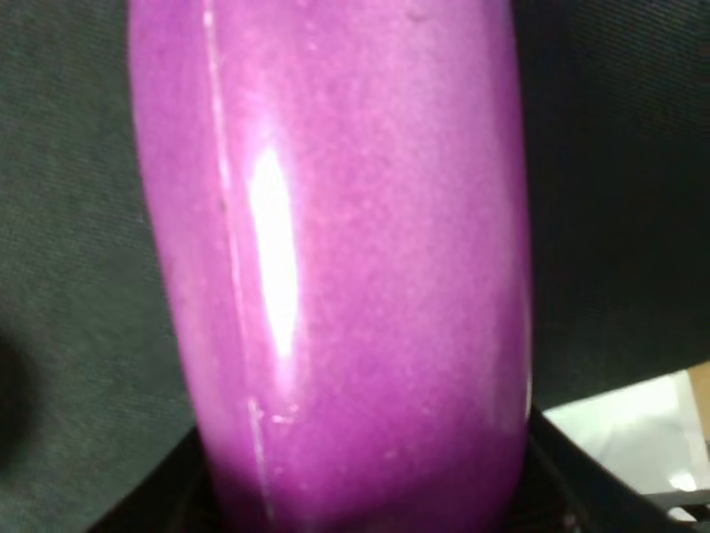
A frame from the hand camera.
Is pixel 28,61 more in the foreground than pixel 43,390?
yes
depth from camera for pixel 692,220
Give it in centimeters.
25.2 centimeters
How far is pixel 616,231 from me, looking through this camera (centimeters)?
25.0 centimeters
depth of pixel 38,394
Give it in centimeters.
25.6 centimeters
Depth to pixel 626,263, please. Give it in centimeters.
25.5 centimeters
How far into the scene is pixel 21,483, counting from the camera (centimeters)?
26.8 centimeters
